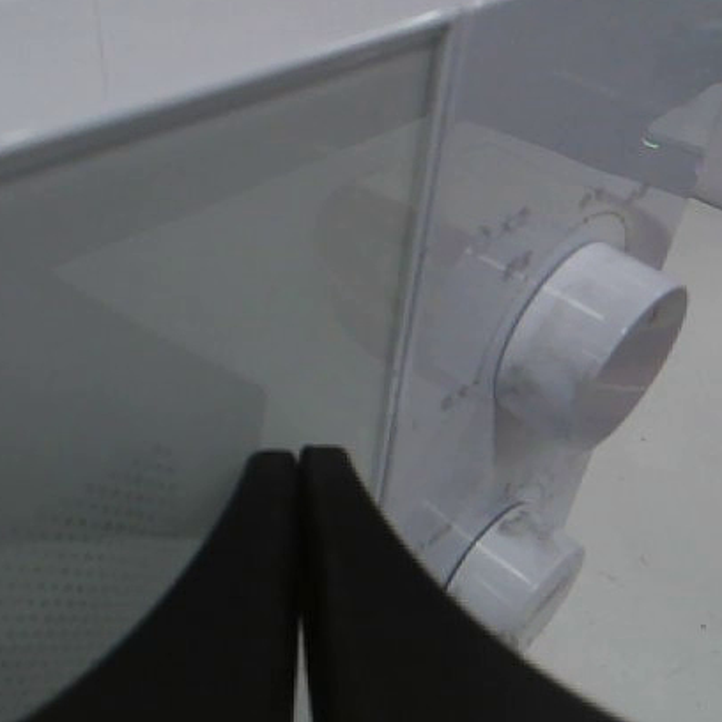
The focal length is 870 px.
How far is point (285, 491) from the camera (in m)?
0.104
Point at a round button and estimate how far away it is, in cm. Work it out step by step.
Pixel: (588, 347)
Opposite edges: (538, 430), (639, 261)
Apparent size = √((639 - 538)² + (430 - 261)²) = 197 px
Real size ≈ 3.5 cm
Depth = focal length × real size / apparent size = 870 × 3.5 / 197 = 15.5 cm
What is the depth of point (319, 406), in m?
0.129
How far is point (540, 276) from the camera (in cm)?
15.7
